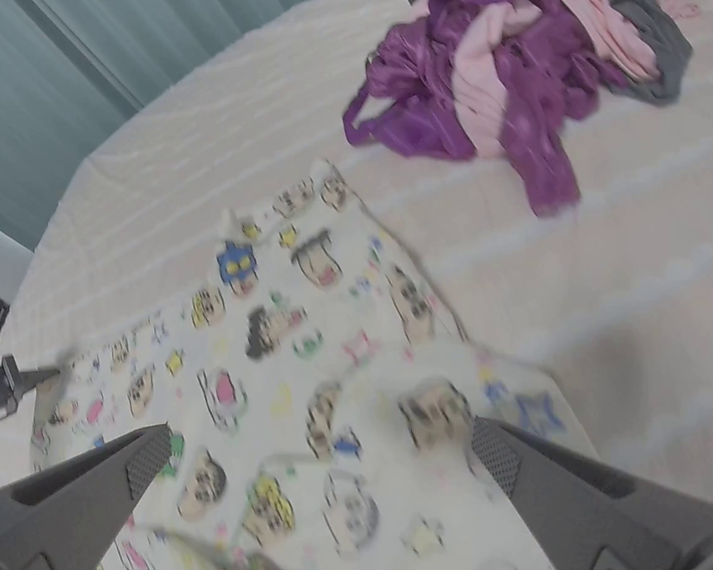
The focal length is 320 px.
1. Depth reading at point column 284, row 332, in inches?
~9.6 inches
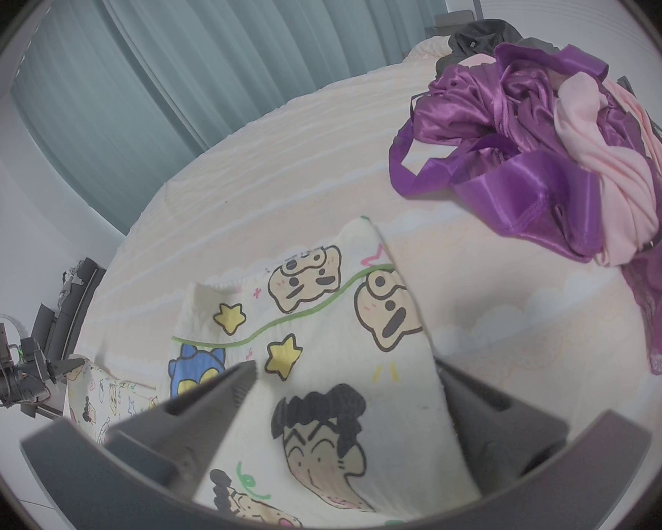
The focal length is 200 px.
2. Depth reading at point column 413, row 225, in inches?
~4.6 inches
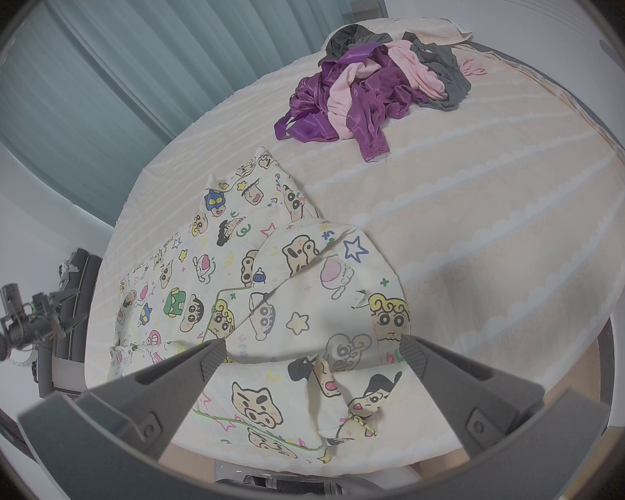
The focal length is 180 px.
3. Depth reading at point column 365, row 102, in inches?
~9.0 inches
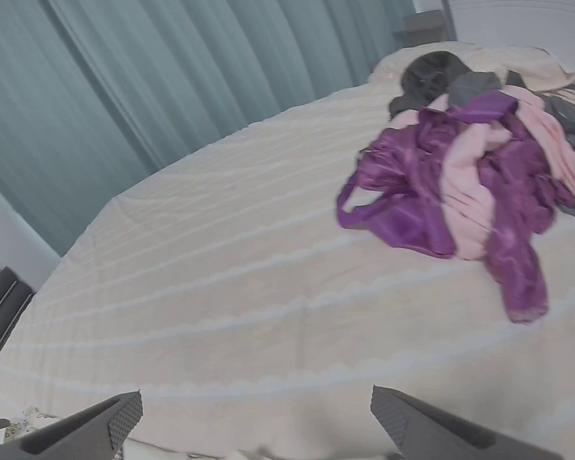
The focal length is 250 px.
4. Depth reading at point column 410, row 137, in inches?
~12.2 inches
